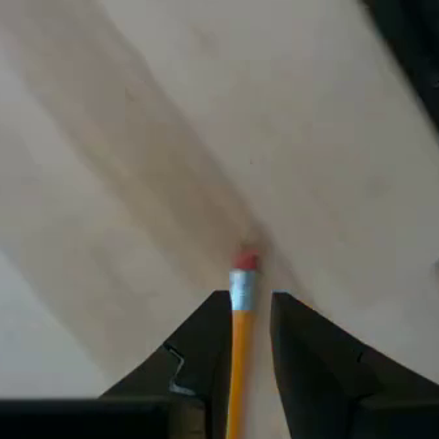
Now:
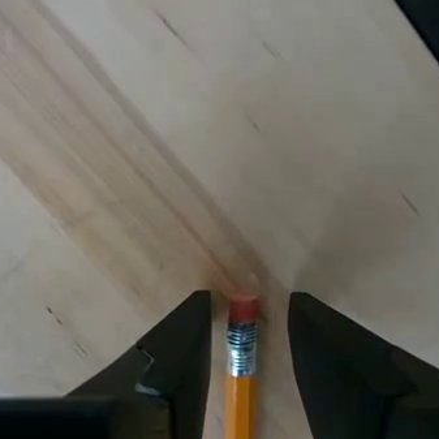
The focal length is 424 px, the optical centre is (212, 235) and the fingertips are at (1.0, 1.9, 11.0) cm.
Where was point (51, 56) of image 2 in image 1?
[109, 55]
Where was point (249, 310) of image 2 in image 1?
[247, 263]
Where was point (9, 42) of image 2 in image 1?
[78, 40]
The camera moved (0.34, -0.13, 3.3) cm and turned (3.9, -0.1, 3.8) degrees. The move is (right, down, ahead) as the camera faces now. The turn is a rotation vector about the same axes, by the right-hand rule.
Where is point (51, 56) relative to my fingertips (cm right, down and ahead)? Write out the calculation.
In image 1: (109, 55)
Lens distortion: small
Corrected for the turn = (109, 55) rotated by (-3.9, 0.1, -3.8) degrees = (102, 95)
Disparity in x = 102 - 51 = 51 px
Pixels from centre = 102 - 212 = -110 px
Depth = (focal length * move right - pixels from centre * move ahead) / disparity = (424 * 0.34 - (-110) * 3.3) / 51 = (144.16 - (-363)) / 51 = 507.16 / 51 = 9.9 cm
Right of the camera = (x - centre x) * depth / focal length = (51 - 212) * 9.9 / 424 = -3.8 cm
Down from the camera = (y - centre y) * depth / focal length = (56 - 235) * 9.9 / 424 = -4.2 cm
From the fingertips = (right, down, depth) - fingertips = (-3.8, -4.2, 9.9) - (1.0, 1.9, 11.0) = (-4.8, -6.1, -1.1) cm
Would the fingertips close on that exact spot? no
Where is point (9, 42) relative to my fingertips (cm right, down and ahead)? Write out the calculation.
In image 1: (78, 40)
Lens distortion: small
Corrected for the turn = (78, 40) rotated by (-3.9, 0.1, -3.8) degrees = (71, 83)
Disparity in x = 71 - 9 = 62 px
Pixels from centre = 71 - 212 = -141 px
Depth = (focal length * move right - pixels from centre * move ahead) / disparity = (424 * 0.34 - (-141) * 3.3) / 62 = (144.16 - (-465.3)) / 62 = 609.46 / 62 = 9.8 cm
Right of the camera = (x - centre x) * depth / focal length = (9 - 212) * 9.8 / 424 = -4.7 cm
Down from the camera = (y - centre y) * depth / focal length = (42 - 235) * 9.8 / 424 = -4.5 cm
From the fingertips = (right, down, depth) - fingertips = (-4.7, -4.5, 9.8) - (1.0, 1.9, 11.0) = (-5.7, -6.4, -1.2) cm
Would the fingertips close on that exact spot? no
